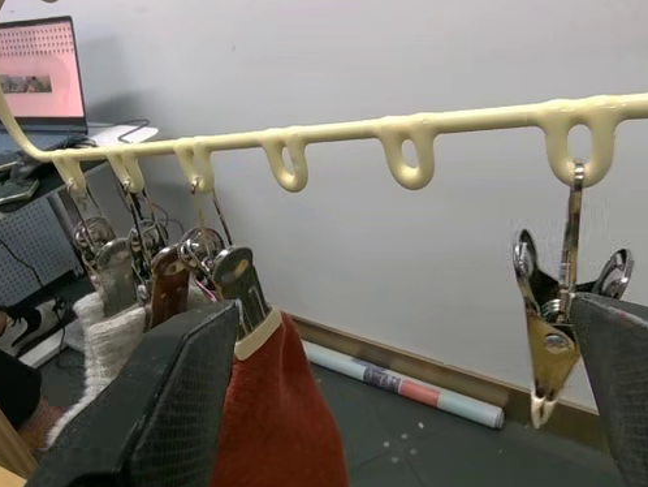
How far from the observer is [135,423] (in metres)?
0.064

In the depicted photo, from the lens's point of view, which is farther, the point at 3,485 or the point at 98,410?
the point at 3,485

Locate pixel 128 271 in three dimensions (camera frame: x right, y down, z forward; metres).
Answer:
(-0.076, 0.011, 0.203)

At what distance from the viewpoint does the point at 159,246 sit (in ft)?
0.669

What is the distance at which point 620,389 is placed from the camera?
0.267 ft

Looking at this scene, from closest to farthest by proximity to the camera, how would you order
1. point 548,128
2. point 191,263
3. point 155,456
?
point 155,456 → point 548,128 → point 191,263

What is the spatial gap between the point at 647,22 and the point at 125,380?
81.4 cm

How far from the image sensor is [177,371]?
0.074 metres

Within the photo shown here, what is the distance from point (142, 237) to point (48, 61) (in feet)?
3.828

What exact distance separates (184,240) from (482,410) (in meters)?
1.101

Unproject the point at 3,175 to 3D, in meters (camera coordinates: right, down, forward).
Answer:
(-0.605, -0.129, 1.001)

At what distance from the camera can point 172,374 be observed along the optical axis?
7.3 cm

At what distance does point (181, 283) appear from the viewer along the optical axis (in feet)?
0.656

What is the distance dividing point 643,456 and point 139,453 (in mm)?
73

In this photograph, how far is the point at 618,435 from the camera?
8.1 centimetres

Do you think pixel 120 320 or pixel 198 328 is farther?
pixel 120 320

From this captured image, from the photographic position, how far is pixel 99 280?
0.202 m

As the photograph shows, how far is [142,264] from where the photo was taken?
201 mm

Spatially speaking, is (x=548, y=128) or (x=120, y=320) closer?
(x=548, y=128)

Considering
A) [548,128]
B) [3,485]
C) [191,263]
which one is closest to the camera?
[548,128]

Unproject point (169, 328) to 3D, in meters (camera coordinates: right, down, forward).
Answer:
(-0.025, 0.014, 0.084)

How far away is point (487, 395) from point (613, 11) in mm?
824

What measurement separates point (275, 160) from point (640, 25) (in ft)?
2.377
